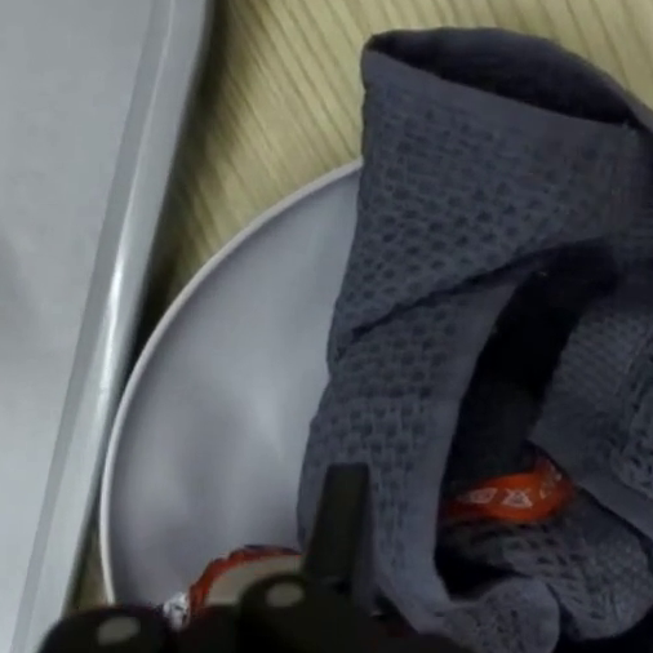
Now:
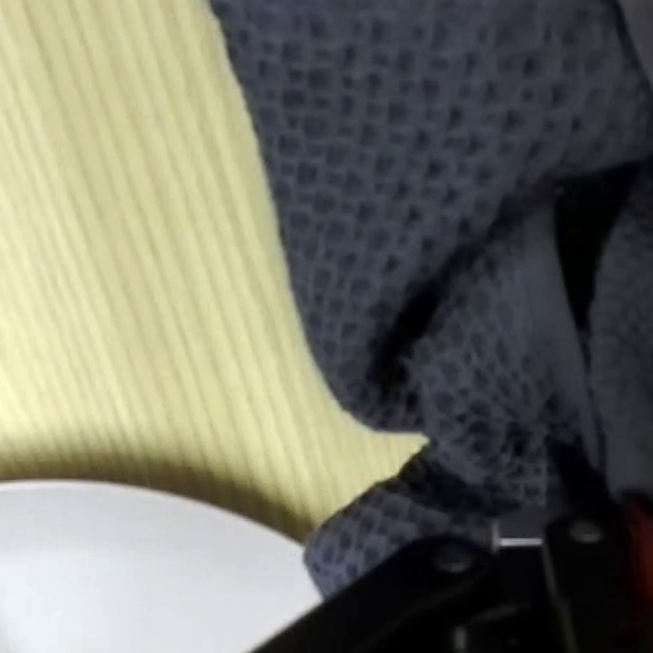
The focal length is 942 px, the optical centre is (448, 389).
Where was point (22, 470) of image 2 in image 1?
hidden
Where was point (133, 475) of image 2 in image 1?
hidden
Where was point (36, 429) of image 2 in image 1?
hidden
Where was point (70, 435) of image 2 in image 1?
hidden
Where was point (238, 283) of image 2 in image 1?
out of view
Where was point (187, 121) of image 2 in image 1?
out of view
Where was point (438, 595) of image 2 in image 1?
on the gripper
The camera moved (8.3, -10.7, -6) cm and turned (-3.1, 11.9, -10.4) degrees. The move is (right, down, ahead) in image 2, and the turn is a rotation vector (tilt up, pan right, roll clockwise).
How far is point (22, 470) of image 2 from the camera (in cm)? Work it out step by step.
Same point in image 1: hidden, so can't triangulate
Estimated depth ≈ 30.3 cm
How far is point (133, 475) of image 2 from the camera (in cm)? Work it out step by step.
Same point in image 1: hidden, so can't triangulate
Estimated depth ≈ 30.4 cm
